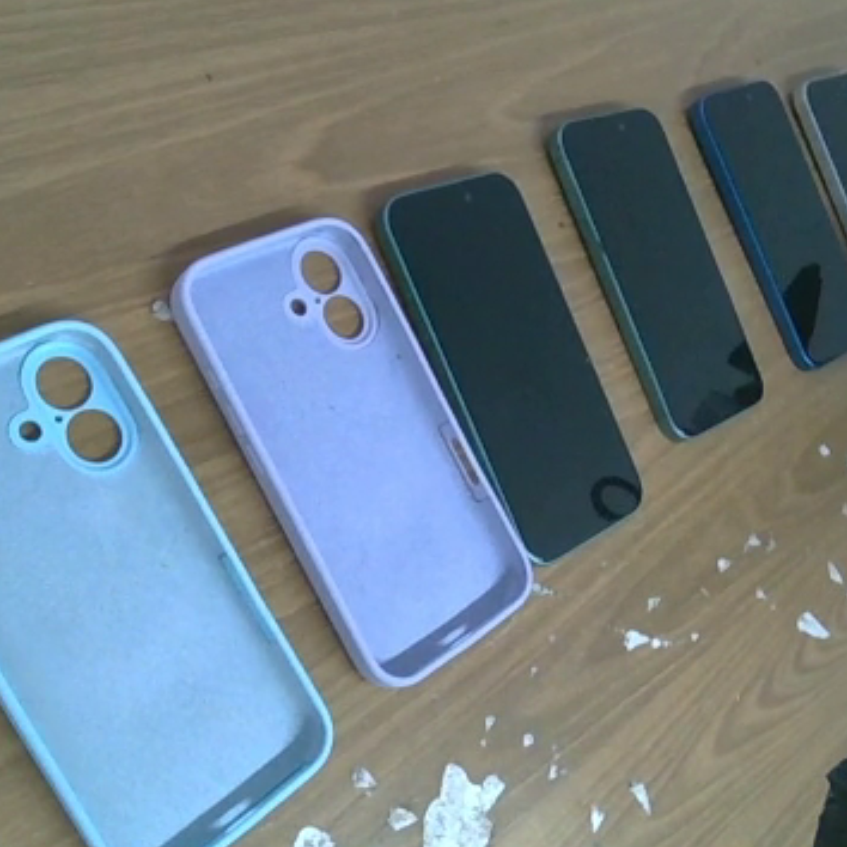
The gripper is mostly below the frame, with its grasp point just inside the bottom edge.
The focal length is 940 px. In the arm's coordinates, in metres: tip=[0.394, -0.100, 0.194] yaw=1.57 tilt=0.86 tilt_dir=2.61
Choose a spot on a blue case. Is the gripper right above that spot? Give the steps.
Blue case: pixel (101, 601)
Spot straight below the gripper: (25, 777)
Gap right in the picture ≈ 0.016 m
Gap up in the picture ≈ 0.047 m
Picture right, in the arm's axes = (cos(yaw), sin(yaw)) = (cos(1.57), sin(1.57)) = (0.001, 1.000)
Picture up, in the arm's axes = (-sin(yaw), cos(yaw)) = (-1.000, 0.001)
Move = gap right * picture right + gap up * picture up = 0.016 * (0.001, 1.000) + 0.047 * (-1.000, 0.001) = (-0.047, 0.016) m
Target = tip + move = (0.394, -0.100) + (-0.047, 0.016) = (0.347, -0.084) m
Distance to move = sqrt((-0.047)^2 + 0.016^2) = 0.050 m
Lined up (within 0.02 m)? 0.050 >= 0.02, so no
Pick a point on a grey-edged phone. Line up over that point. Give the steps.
Grey-edged phone: pixel (623, 187)
Spot straight below the gripper: (25, 777)
Gap right in the picture ≈ 0.228 m
Gap up in the picture ≈ 0.241 m
Picture right, in the arm's axes = (cos(yaw), sin(yaw)) = (cos(1.57), sin(1.57)) = (0.001, 1.000)
Picture up, in the arm's axes = (-sin(yaw), cos(yaw)) = (-1.000, 0.001)
Move = gap right * picture right + gap up * picture up = 0.228 * (0.001, 1.000) + 0.241 * (-1.000, 0.001) = (-0.241, 0.228) m
Target = tip + move = (0.394, -0.100) + (-0.241, 0.228) = (0.153, 0.128) m
Distance to move = sqrt((-0.241)^2 + 0.228^2) = 0.332 m
Lined up already (within 0.02 m)? 0.332 >= 0.02, so no
